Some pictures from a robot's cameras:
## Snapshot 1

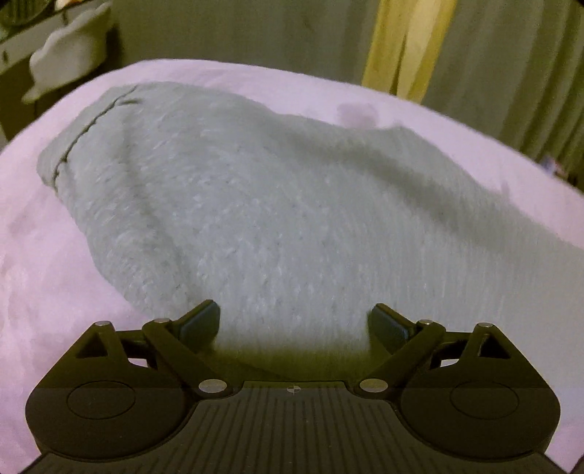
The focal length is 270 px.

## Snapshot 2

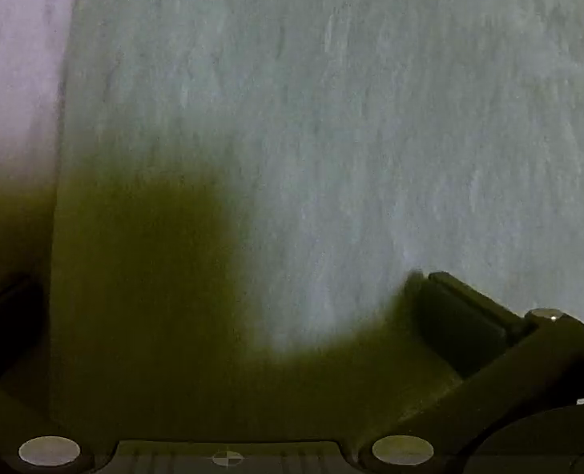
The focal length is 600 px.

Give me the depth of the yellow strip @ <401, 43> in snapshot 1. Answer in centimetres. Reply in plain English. It's 78.4 cm away.
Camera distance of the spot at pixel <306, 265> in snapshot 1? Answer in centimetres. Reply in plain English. The camera is 17.7 cm from the spot at pixel <306, 265> in snapshot 1.
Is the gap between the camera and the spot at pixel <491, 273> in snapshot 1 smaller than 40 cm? yes
